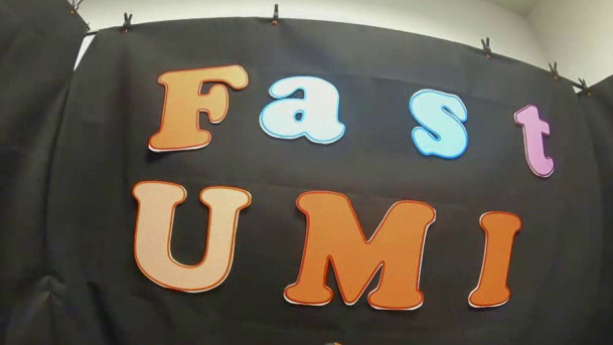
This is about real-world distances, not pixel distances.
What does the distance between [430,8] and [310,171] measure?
1574mm

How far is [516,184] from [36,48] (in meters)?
1.46

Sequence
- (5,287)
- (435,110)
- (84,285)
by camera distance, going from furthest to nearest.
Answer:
(435,110)
(84,285)
(5,287)

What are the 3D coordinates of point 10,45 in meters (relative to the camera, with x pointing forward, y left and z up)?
(0.521, 0.752, 0.433)

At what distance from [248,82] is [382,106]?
38.0cm

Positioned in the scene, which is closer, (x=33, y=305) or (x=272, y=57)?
(x=33, y=305)

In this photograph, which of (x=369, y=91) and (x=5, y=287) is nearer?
(x=5, y=287)

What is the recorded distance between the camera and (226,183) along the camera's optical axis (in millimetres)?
768

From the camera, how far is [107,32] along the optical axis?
0.92 metres

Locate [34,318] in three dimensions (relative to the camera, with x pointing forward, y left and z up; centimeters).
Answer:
(50.3, 65.9, -40.6)

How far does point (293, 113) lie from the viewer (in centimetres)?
83.6

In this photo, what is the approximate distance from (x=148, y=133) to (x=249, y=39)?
1.520 feet

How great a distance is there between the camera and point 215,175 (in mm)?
775

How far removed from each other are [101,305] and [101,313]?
0.03 meters

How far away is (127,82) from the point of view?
0.87m

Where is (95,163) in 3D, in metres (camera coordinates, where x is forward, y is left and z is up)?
(0.763, 0.586, 0.043)

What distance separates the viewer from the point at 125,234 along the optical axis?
728 mm

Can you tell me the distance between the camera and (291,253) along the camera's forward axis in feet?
2.39

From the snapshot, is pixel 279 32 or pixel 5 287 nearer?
pixel 5 287

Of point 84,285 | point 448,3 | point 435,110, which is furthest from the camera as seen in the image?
point 448,3

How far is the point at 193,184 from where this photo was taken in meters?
0.77

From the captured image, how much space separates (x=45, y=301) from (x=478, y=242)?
3.804 feet

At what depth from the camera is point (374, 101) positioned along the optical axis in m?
0.86
